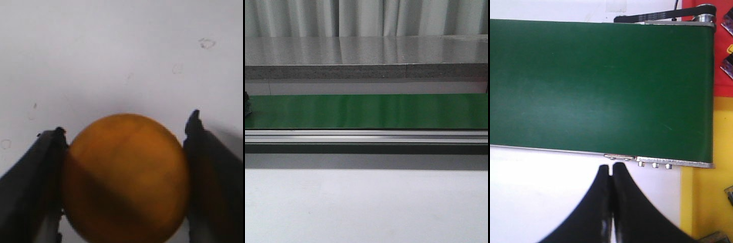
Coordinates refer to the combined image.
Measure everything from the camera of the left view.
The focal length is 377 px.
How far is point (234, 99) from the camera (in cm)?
21.9
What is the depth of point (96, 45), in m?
0.219
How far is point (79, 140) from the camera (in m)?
0.117
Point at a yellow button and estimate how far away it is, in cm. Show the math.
Location: (126, 183)
Endpoints: (62, 184), (188, 184)
Span in the image = 188 - 62 = 126 px
Real span ~ 3.7 cm
Depth = focal length * real span / span in the image = 377 * 3.7 / 126 = 11.1 cm
